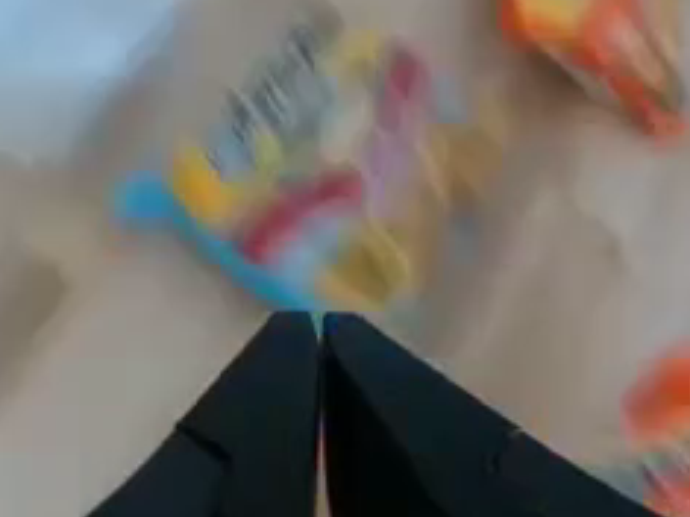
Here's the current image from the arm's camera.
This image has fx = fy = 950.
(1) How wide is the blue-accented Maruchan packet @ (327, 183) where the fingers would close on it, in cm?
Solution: 10.2 centimetres
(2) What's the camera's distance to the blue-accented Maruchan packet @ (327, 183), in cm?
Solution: 35.5 centimetres
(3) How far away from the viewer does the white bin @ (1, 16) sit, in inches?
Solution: 14.8 inches
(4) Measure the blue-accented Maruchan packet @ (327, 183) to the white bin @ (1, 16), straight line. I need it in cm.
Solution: 14.5 centimetres
